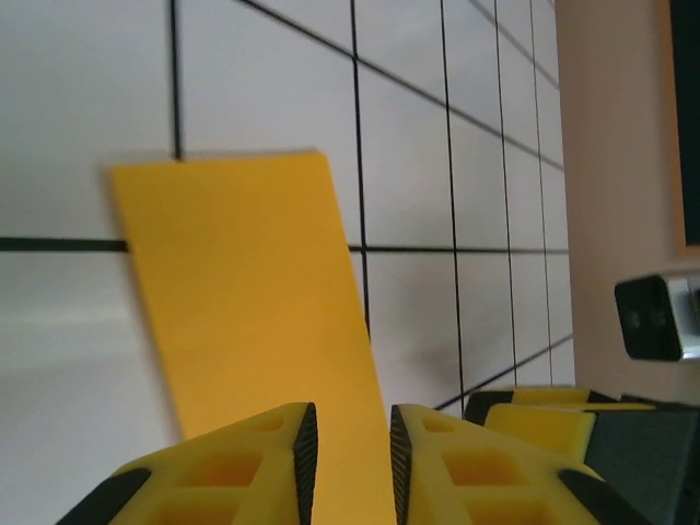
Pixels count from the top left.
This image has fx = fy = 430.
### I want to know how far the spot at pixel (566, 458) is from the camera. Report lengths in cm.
about 6.7 centimeters

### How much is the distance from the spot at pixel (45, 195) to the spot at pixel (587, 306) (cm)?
about 60.0 centimeters

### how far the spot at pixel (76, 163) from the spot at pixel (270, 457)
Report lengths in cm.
about 10.6 centimeters

